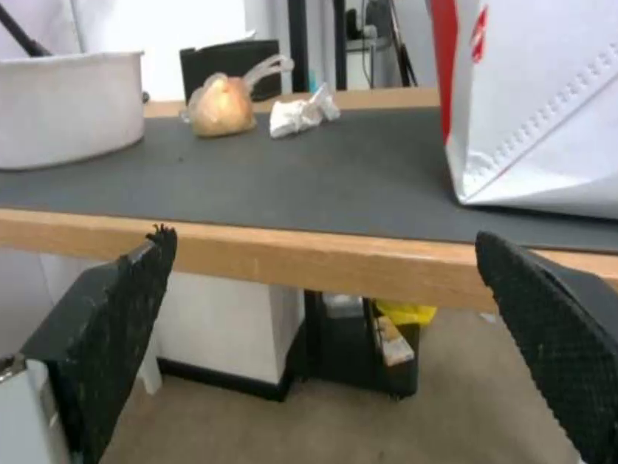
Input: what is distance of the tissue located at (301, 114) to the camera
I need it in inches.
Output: 18.5 inches
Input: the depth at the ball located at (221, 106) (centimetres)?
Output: 48.1 centimetres
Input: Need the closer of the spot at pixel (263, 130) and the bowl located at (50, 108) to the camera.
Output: The bowl located at (50, 108)
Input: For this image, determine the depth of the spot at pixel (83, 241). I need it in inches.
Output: 11.4 inches
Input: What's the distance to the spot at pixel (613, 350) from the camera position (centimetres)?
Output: 7.3 centimetres
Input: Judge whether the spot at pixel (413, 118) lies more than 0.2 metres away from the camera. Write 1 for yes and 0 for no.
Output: 1
